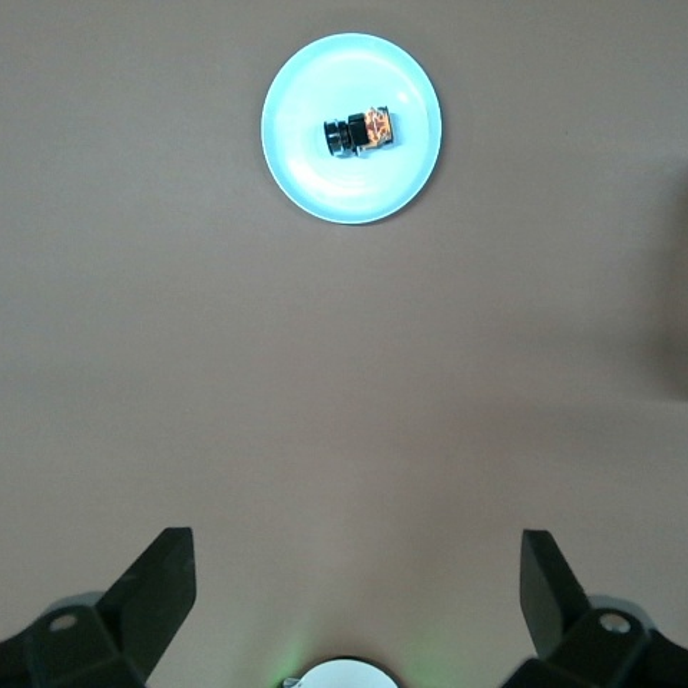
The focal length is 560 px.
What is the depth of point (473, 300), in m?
0.606
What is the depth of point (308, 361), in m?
0.630
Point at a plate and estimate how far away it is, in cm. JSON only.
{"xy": [346, 75], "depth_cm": 56.5}
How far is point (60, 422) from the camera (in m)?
0.663
